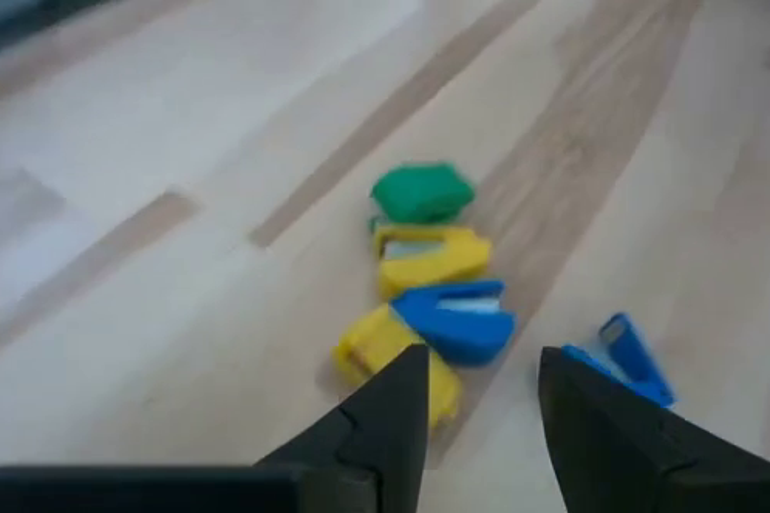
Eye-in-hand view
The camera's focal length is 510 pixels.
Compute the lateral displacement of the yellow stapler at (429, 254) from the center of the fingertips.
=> left by 1.4 cm
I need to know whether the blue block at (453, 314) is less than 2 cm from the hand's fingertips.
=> no
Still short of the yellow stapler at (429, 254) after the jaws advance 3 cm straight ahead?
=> yes
